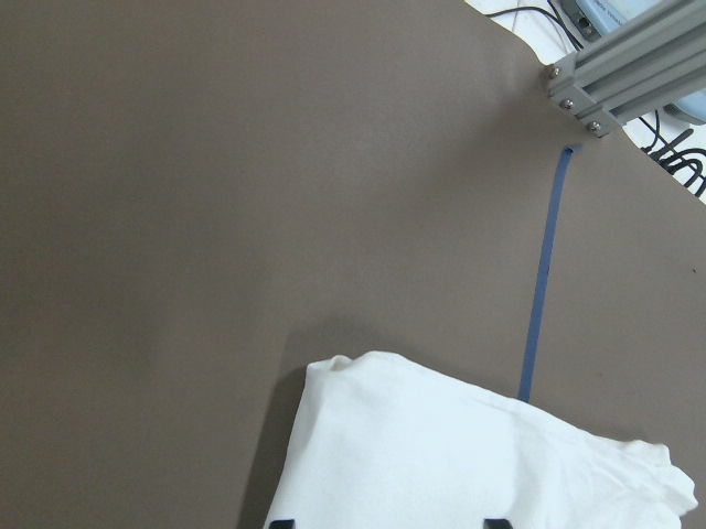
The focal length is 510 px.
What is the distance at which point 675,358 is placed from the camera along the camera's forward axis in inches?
16.40

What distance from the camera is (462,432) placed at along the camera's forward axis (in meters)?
0.27

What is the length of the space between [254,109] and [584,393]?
0.28 metres

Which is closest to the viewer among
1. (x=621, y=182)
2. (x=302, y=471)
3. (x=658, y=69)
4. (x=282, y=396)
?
(x=302, y=471)

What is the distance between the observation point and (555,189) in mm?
379

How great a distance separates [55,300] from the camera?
0.20 metres

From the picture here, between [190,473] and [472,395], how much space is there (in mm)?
149

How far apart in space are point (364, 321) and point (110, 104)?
160mm

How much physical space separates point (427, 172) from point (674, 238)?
10.78 inches

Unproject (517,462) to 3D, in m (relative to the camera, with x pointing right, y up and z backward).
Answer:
(0.092, -0.109, -0.286)

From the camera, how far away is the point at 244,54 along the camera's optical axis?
0.27 metres

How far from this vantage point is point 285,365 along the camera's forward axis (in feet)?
0.81

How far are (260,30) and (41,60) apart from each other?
0.11 m

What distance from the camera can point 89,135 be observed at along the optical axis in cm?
22.3

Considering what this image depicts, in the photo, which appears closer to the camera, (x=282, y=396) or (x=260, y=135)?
(x=282, y=396)

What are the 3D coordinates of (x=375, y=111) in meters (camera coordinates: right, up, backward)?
(0.013, 0.093, -0.306)

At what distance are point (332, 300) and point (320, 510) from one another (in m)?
0.10

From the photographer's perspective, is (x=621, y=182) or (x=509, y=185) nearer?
(x=509, y=185)

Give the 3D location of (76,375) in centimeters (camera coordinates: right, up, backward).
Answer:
(-10.9, -4.3, -20.3)

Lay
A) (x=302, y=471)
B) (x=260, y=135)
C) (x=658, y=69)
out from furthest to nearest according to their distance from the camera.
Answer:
(x=658, y=69) → (x=260, y=135) → (x=302, y=471)

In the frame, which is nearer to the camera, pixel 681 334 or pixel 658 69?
pixel 658 69

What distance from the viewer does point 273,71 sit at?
27.6 centimetres

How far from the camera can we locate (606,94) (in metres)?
0.37
